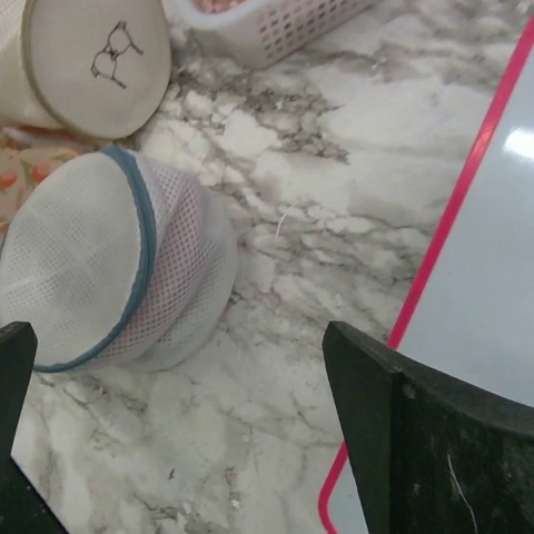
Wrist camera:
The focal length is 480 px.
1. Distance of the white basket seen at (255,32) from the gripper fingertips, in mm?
327 mm
